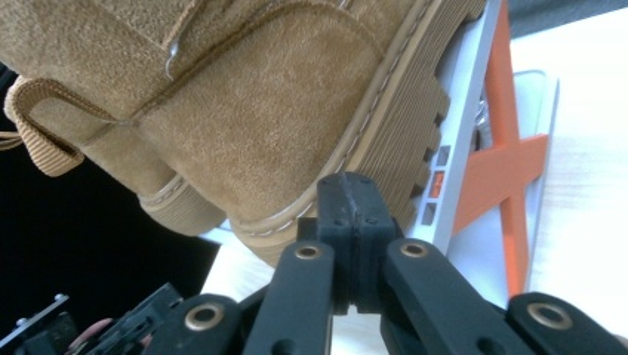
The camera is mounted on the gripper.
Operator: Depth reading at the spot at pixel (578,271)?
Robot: 22 cm
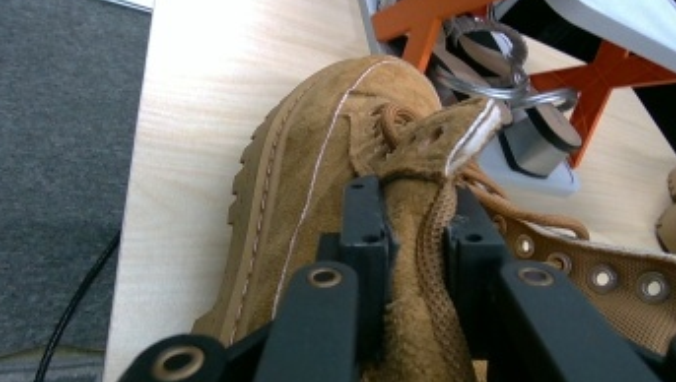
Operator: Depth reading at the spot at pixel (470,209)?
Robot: 9 cm
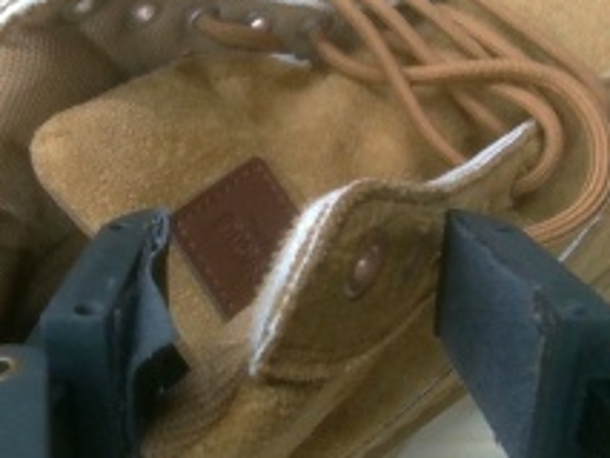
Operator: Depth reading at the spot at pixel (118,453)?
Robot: 7 cm
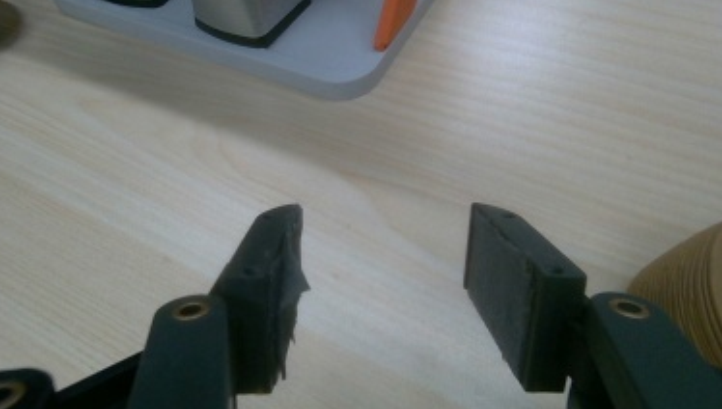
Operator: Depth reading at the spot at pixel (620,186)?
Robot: 18 cm
